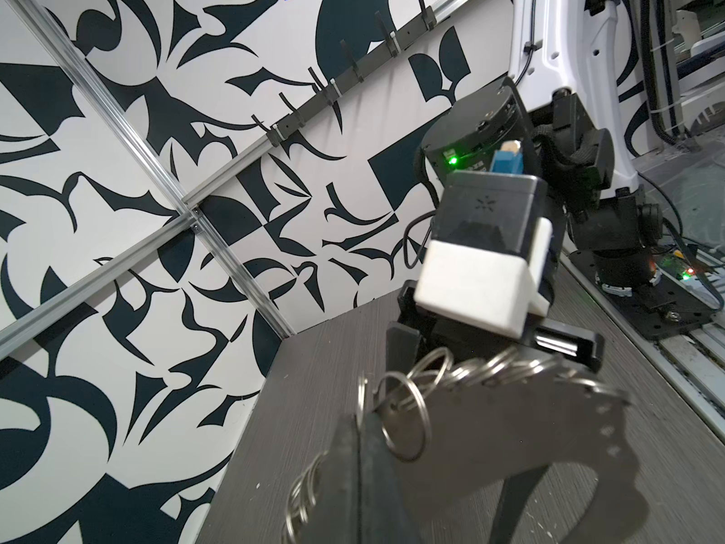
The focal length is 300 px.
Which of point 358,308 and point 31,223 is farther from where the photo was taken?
point 358,308

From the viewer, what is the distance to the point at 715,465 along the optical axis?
0.278 meters

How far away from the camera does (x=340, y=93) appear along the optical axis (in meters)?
0.619

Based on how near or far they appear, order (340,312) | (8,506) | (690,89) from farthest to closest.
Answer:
(340,312), (690,89), (8,506)

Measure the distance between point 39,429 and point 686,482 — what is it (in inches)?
30.02

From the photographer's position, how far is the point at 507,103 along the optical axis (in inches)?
6.78

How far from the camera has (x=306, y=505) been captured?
8.9cm

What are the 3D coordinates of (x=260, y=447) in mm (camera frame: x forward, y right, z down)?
(607, -202, 322)

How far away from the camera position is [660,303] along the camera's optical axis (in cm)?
38.7

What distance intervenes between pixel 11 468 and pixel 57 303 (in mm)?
206

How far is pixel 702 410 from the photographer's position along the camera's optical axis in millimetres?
307

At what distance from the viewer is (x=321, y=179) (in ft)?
2.412

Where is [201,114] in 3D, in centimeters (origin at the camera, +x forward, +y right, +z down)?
(68.6, -37.5, -34.4)

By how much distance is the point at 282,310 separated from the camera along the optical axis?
94.1 centimetres

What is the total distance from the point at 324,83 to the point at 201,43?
272 mm

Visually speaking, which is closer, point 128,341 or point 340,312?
point 128,341

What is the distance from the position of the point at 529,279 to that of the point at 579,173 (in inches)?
7.01

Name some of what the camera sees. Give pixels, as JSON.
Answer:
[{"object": "keyring", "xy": [479, 371]}]
